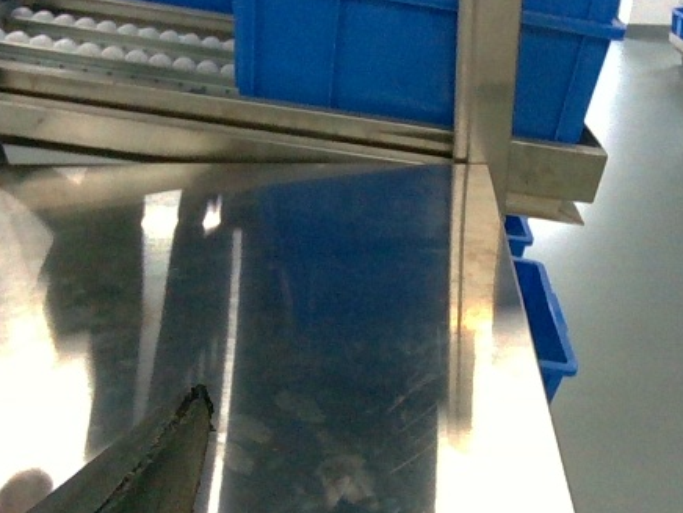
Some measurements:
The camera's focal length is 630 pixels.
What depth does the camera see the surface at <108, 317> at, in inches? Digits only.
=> 19.7
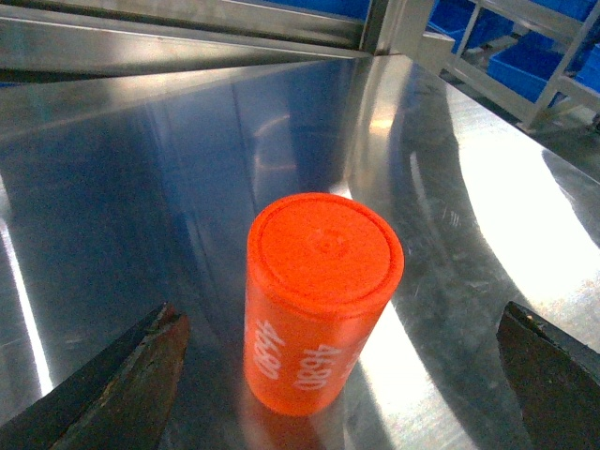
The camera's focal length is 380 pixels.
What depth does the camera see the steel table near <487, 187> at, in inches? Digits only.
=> 12.9
